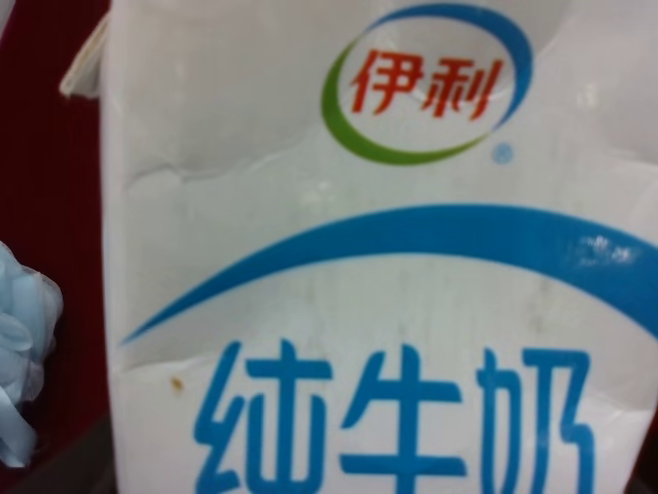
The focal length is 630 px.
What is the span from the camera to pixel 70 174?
1.430 feet

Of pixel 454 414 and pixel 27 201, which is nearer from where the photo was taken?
pixel 454 414

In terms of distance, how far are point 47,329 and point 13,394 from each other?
43 millimetres

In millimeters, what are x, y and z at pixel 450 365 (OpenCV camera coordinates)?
(12, 12, 64)

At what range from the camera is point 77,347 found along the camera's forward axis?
40.4 centimetres

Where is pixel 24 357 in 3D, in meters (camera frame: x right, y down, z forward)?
(-0.179, 0.063, 0.368)

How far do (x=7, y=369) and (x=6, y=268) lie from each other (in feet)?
0.196

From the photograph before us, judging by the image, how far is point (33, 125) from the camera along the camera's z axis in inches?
17.91

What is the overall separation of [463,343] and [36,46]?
1.620 feet

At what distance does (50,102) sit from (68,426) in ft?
0.746

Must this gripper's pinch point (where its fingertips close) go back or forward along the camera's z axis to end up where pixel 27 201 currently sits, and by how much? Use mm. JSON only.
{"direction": "forward", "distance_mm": 321}

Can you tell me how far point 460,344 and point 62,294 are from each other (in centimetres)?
39.9

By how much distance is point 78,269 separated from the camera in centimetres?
41.6

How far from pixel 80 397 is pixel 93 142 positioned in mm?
171

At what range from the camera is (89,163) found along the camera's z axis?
0.433 meters

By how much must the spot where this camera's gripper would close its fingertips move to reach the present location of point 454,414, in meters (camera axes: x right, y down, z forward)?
(0.008, -0.011, -0.058)

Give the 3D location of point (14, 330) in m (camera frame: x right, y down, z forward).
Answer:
(-0.181, 0.047, 0.362)

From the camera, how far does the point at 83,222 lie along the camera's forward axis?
16.67 inches

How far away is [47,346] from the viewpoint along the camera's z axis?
0.395 metres

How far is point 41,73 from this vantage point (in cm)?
46.3

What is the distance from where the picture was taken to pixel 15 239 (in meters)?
0.436
